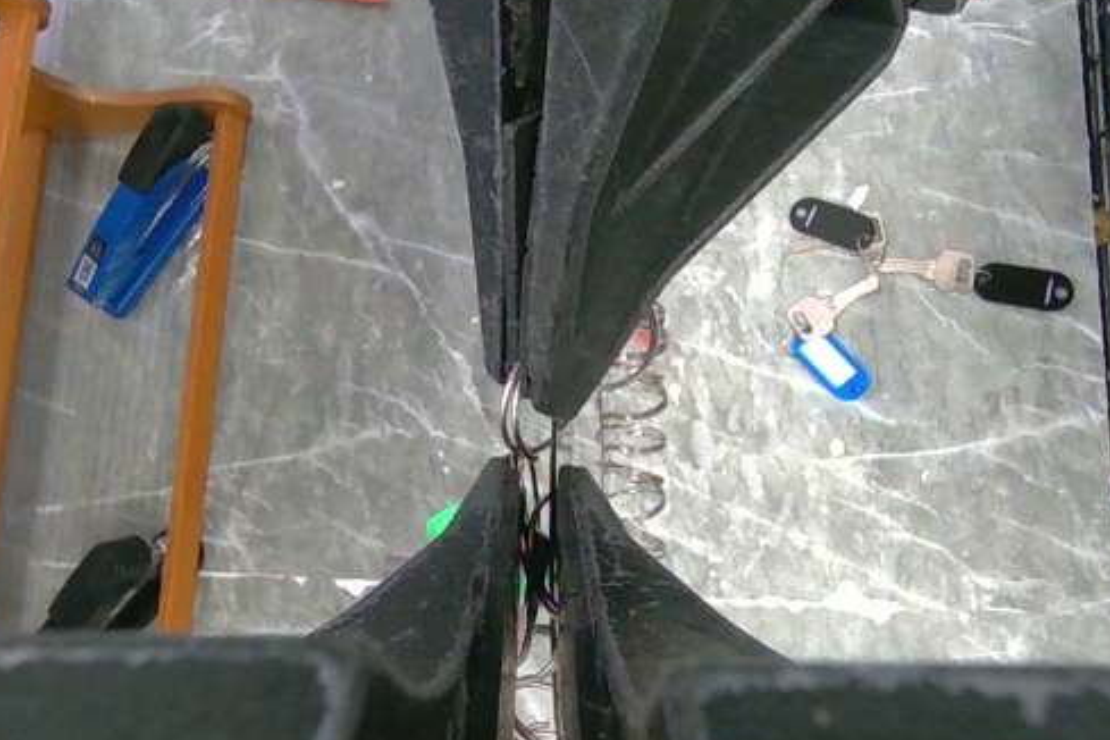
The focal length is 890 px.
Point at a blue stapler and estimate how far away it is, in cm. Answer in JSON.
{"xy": [153, 212], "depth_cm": 59.1}
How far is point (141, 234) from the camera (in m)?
0.594
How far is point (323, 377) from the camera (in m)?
0.575
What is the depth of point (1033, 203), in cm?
47.9
